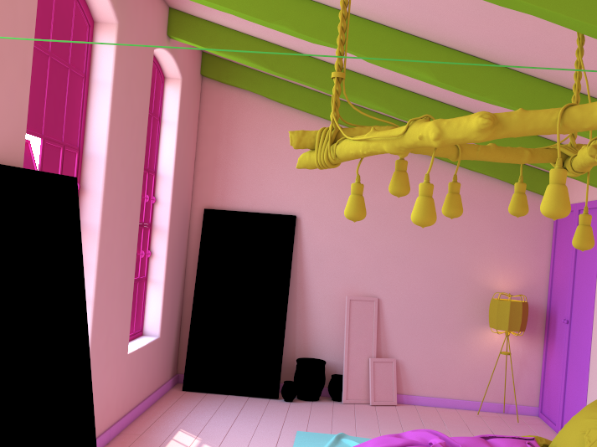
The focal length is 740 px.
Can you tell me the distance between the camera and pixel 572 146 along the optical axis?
374cm

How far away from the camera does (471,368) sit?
906cm

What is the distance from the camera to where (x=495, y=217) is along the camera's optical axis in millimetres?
9089

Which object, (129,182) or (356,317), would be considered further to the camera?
(356,317)

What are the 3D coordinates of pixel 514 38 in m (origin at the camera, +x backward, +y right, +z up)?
(-4.80, 1.40, 1.20)

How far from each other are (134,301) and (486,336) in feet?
13.9

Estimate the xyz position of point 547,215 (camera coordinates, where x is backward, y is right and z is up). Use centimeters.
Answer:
(-252, 85, 3)

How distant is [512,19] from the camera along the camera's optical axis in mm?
4502

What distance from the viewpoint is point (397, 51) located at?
5514mm

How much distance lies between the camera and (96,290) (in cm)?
597

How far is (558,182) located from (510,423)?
21.8 feet

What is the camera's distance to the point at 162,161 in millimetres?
8296

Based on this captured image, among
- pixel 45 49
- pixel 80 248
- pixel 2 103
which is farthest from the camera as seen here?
pixel 45 49

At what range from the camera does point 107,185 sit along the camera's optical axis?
603cm

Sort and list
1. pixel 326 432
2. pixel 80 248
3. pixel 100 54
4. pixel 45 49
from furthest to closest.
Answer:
pixel 326 432 > pixel 100 54 > pixel 45 49 > pixel 80 248

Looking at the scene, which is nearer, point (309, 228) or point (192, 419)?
point (192, 419)

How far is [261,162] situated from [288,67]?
2070 millimetres

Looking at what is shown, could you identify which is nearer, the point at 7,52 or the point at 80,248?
the point at 7,52

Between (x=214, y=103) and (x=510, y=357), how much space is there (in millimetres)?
4737

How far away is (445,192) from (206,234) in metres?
3.00

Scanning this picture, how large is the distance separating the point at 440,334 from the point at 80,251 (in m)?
5.51

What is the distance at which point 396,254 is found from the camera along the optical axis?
915cm

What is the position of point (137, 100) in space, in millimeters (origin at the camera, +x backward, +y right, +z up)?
(-6671, -1433, 1094)
